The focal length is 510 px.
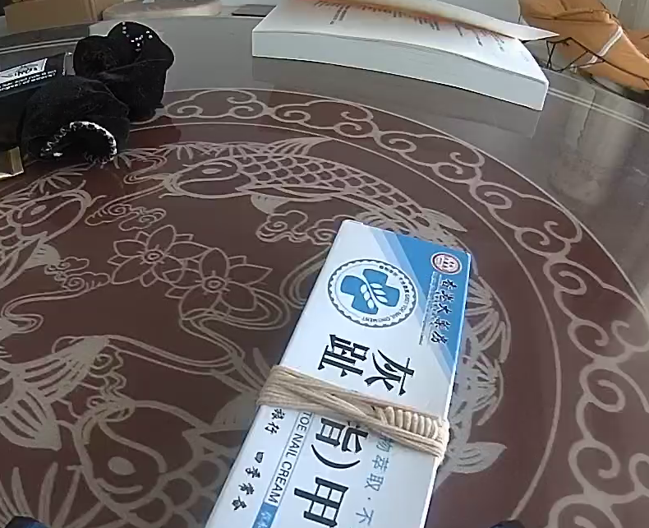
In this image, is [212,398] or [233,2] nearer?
[212,398]

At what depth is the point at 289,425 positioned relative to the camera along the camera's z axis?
102 millimetres

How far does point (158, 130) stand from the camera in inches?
9.78

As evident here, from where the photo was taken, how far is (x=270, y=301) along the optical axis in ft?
0.530

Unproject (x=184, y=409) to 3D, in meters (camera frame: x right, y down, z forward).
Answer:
(-0.038, 0.038, 0.128)

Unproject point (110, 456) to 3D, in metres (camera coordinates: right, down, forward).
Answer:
(-0.055, 0.048, 0.115)

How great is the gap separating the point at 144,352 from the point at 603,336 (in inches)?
6.30

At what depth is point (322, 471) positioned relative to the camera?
0.095m

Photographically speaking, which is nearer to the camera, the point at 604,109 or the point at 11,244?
the point at 11,244

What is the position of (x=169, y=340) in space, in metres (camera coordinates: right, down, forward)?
(-0.046, 0.022, 0.146)

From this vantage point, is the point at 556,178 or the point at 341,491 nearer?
the point at 341,491

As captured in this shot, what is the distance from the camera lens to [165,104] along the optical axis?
0.904 ft

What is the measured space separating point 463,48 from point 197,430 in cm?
32.0

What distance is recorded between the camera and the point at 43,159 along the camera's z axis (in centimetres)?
22.1

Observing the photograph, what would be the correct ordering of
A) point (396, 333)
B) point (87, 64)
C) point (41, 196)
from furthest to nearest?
point (87, 64)
point (41, 196)
point (396, 333)

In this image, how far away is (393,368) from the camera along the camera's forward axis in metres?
0.116

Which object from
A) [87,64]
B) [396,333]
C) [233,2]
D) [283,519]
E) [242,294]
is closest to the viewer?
[283,519]

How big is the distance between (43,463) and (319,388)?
0.251 ft

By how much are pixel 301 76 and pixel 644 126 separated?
0.982ft

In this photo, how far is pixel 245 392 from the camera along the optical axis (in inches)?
5.29

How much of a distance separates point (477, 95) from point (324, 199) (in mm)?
187

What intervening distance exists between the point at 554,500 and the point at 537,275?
93 mm

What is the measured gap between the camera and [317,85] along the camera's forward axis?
30.7 cm
